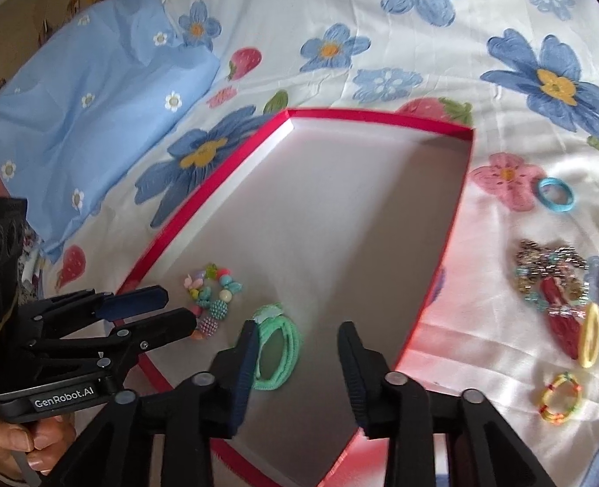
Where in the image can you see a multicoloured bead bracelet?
(211, 295)

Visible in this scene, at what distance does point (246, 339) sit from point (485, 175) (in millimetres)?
246

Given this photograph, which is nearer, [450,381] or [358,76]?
[450,381]

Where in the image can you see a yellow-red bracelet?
(558, 398)

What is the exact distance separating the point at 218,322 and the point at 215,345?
0.017 meters

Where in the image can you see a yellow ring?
(589, 334)

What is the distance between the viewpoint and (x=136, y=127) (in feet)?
1.617

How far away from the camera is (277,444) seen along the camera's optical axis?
11.6 centimetres

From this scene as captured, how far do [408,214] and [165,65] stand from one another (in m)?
0.706

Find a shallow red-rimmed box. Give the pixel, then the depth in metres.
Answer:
(211, 202), 0.254 metres

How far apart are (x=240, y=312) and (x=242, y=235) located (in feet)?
0.236

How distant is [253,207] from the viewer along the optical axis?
241 mm

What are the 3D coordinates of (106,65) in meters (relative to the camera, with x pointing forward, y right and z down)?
(0.500, -0.554, -0.528)

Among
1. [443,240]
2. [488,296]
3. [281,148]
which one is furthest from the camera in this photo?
[281,148]

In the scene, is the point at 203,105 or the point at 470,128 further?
the point at 203,105

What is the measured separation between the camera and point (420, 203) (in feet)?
0.608

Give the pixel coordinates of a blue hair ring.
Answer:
[556, 194]

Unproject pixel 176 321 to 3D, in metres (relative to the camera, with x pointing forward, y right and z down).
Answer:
(0.141, -0.072, 0.045)

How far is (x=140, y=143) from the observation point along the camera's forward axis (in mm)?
509

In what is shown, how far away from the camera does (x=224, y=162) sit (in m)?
0.254

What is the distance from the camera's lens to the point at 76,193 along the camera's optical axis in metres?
0.430

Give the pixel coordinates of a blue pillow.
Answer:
(85, 103)

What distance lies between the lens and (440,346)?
12.5 centimetres
